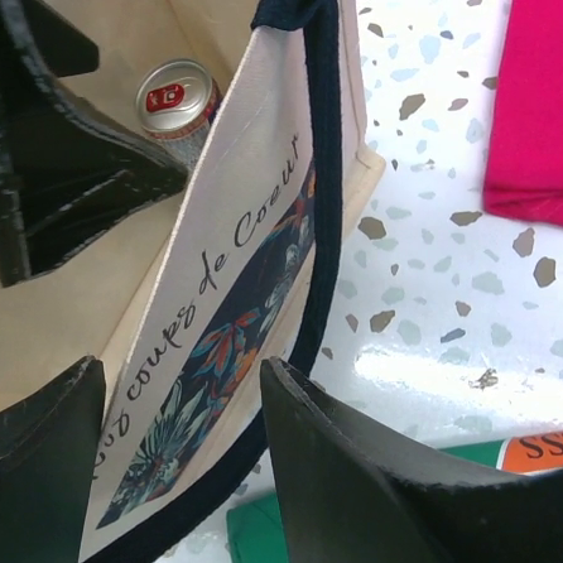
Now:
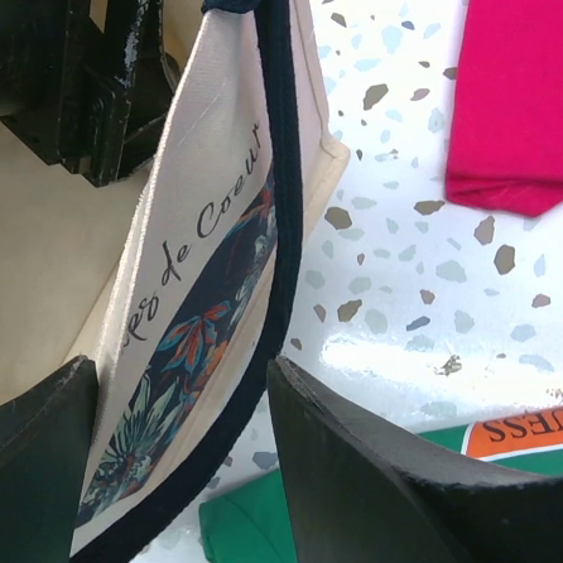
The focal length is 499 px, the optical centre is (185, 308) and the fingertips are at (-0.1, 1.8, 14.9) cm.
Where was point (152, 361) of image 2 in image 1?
[185, 367]
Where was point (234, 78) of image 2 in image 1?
[276, 92]
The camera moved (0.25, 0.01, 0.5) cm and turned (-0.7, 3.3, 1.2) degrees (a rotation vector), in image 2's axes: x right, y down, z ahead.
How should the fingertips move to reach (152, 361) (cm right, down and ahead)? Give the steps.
Same point in image 1: (185, 367)
Lens distortion: small
Corrected for the turn = (185, 367) rotated by (0.7, -3.3, -1.2) degrees = (157, 361)
Parallax in x = 157 − 152 = 5 px, too small to triangulate
Depth ≈ 16.0 cm
Right of the camera = (x − centre x) × depth / focal length = (152 − 185) × 16.0 / 499 = -1.1 cm
Down from the camera = (y − centre y) × depth / focal length = (361 − 308) × 16.0 / 499 = 1.7 cm
Offset = (right, down, depth) − fingertips = (-1.1, 1.7, 16.0) − (-0.1, 1.8, 14.9) = (-1.0, -0.1, 1.1) cm
Would closing now pinch that exact spot? maybe
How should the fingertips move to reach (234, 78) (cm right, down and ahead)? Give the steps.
Same point in image 1: (276, 92)
Lens distortion: small
Corrected for the turn = (276, 92) rotated by (0.7, -3.3, -1.2) degrees = (242, 85)
Parallax in x = 242 − 234 = 8 px, too small to triangulate
Depth ≈ 14.7 cm
Right of the camera = (x − centre x) × depth / focal length = (234 − 185) × 14.7 / 499 = 1.4 cm
Down from the camera = (y − centre y) × depth / focal length = (78 − 308) × 14.7 / 499 = -6.8 cm
Offset = (right, down, depth) − fingertips = (1.4, -6.8, 14.7) − (-0.1, 1.8, 14.9) = (1.5, -8.6, -0.2) cm
Would closing now pinch that exact spot? no
